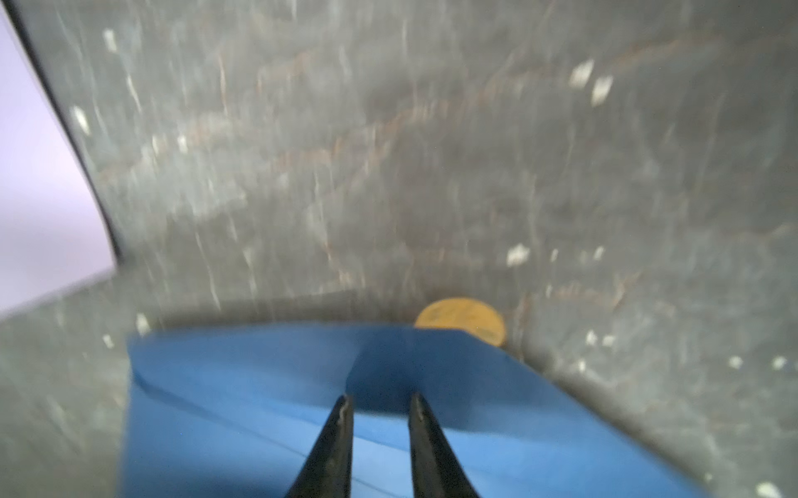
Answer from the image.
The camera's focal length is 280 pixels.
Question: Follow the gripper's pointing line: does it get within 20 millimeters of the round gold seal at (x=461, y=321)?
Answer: No.

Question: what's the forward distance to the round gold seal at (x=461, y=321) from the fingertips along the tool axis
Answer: Looks like 13 millimeters.

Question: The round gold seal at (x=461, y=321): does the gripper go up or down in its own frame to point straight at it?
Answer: It's up.

